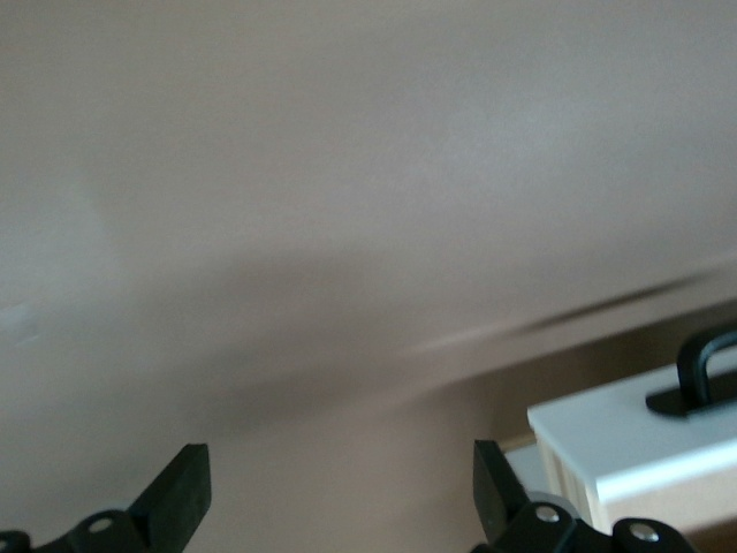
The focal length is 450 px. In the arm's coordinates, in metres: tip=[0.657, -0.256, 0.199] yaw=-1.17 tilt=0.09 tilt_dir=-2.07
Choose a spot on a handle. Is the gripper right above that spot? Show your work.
Handle: pixel (703, 369)
Going straight down, the gripper lands at: (344, 317)
Error right in the image ≈ 0.180 m
Error up in the image ≈ 0.005 m, ignoring height (the point only appears below the landing spot because of the viewpoint)
Image right, in the arm's axes = (cos(yaw), sin(yaw)) = (cos(-1.17), sin(-1.17)) = (0.390, -0.921)
Image up, in the arm's axes = (-sin(yaw), cos(yaw)) = (0.921, 0.390)
Move = error right × image right + error up × image up = 0.180 × (0.390, -0.921) + 0.005 × (0.921, 0.390) = (0.075, -0.164) m
New position = tip + move = (0.657, -0.256) + (0.075, -0.164) = (0.732, -0.420) m
Length of the move = √(0.075² + (-0.164)²) = 0.180 m
Lined up (within 0.02 m)? 0.180 ≥ 0.02, so no
